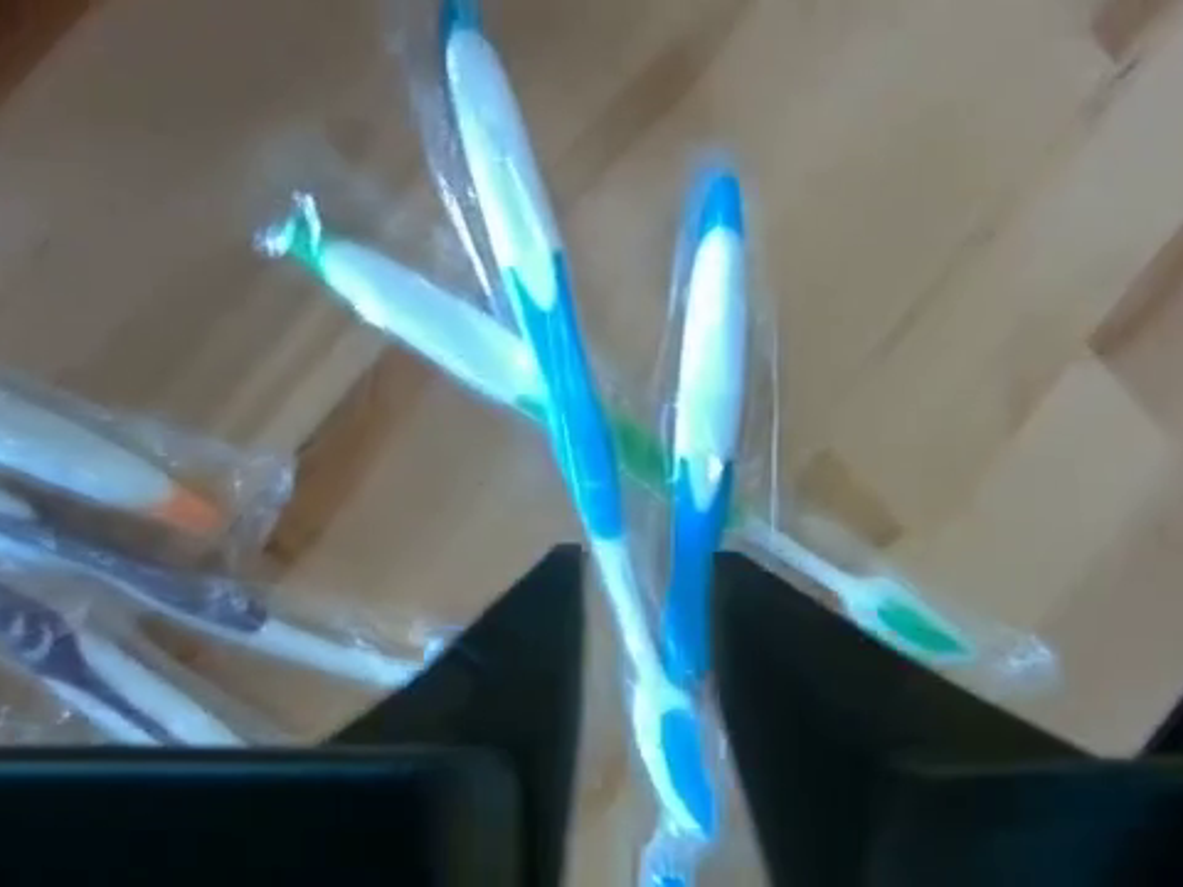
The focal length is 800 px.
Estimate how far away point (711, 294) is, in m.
0.17
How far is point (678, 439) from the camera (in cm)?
17.6
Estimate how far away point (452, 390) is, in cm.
17.6
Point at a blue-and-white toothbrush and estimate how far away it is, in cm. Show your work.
Location: (706, 420)
Opposite edges: (697, 679), (716, 171)
Apparent size = sqrt((716 - 697)^2 + (679 - 171)^2) = 508 px
True size: about 11.8 cm
Depth = focal length * true size / apparent size = 800 * 11.8 / 508 = 18.6 cm
